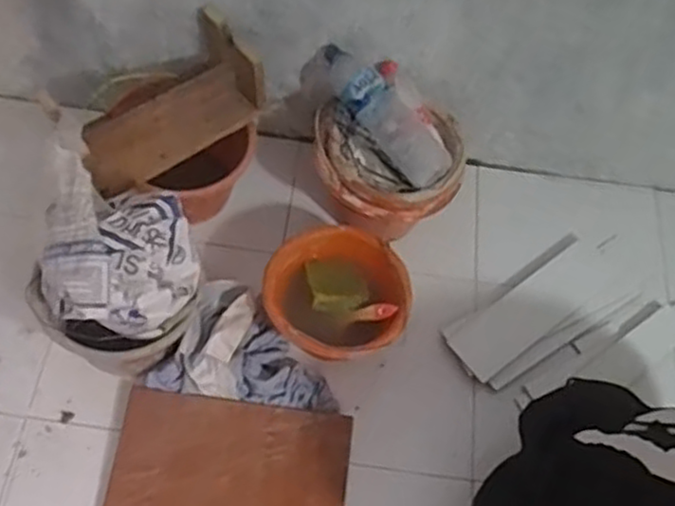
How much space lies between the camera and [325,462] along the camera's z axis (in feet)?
4.17

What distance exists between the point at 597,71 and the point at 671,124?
0.764 feet

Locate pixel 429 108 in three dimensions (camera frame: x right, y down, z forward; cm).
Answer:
(17.5, -27.5, 139.0)

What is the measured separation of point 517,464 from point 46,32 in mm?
1194

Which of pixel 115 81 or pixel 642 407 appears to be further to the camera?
pixel 115 81

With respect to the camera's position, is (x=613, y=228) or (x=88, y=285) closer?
(x=88, y=285)

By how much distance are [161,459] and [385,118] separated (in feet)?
2.34

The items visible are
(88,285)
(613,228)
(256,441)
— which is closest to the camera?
(88,285)

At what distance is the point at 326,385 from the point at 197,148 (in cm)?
49.3

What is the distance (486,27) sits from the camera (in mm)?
1299

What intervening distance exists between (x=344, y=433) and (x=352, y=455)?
40 mm

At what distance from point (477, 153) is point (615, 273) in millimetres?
379

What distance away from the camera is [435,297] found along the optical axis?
1.45 m

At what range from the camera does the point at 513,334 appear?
1.41 m

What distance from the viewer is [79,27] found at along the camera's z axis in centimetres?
141.7

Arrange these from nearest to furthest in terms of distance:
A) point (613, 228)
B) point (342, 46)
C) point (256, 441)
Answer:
point (256, 441) → point (342, 46) → point (613, 228)

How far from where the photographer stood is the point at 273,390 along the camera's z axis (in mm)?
1287

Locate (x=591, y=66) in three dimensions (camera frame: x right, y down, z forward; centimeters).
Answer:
(46.4, -34.1, 134.8)

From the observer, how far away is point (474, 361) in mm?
1381

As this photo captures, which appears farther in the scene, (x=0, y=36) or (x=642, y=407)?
(x=0, y=36)

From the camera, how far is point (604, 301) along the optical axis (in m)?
1.48

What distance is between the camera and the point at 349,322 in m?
1.31

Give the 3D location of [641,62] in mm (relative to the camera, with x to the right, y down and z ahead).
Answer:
(544, -342, 1322)
